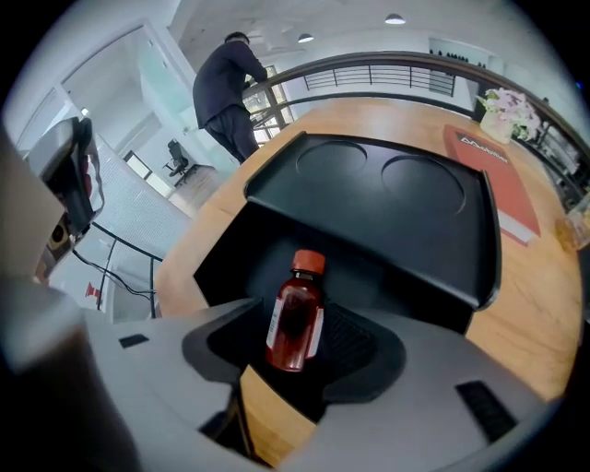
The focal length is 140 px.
Find how much deeper the open black box at (277,244) is than the small brown bottle at (295,318) in this image.
From the viewpoint, the open black box at (277,244) is farther than the small brown bottle at (295,318) by approximately 0.076m.
What's the range from the camera to pixel (384,147)?
From where the picture was taken, pixel (384,147) is about 0.130m away.
Depth-wise, how much farther is pixel (262,171) than pixel (350,204)?
Seen from the camera, pixel (262,171) lies further off than pixel (350,204) by about 0.048m.
